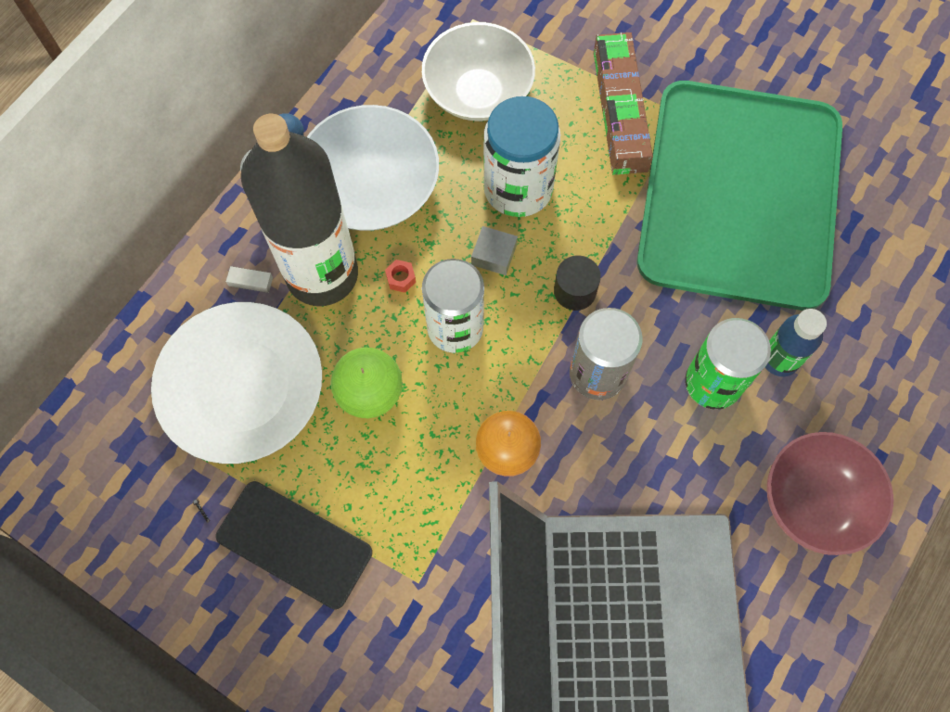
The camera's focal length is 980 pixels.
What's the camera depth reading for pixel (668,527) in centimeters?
106.2 cm.
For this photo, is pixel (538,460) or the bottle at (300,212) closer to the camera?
The bottle at (300,212).
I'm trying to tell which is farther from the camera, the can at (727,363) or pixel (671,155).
Pixel (671,155).
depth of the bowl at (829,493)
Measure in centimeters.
108.2 cm.
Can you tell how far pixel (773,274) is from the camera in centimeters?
117.3 cm.
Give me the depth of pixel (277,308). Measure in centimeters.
116.3 cm.
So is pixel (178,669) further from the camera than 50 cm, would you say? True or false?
True.
